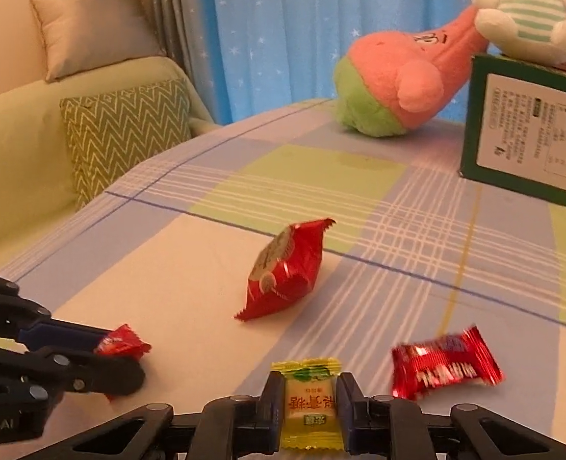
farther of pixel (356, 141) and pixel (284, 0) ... pixel (284, 0)
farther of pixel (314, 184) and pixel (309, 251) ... pixel (314, 184)
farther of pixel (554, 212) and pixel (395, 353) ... pixel (554, 212)
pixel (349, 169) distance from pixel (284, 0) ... 81.1 centimeters
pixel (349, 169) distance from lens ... 37.1 centimeters
